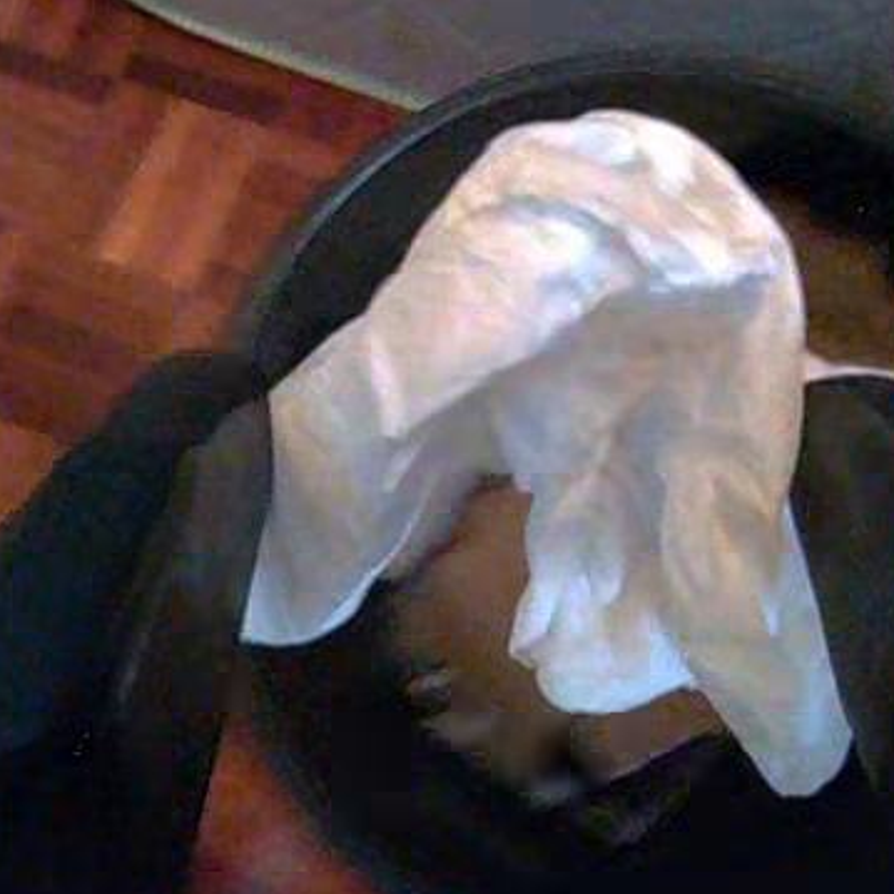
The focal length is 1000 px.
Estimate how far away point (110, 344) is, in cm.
64.7
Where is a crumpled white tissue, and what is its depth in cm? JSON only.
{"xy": [566, 382], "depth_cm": 9.8}
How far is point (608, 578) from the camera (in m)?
0.109
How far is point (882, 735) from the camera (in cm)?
8.0
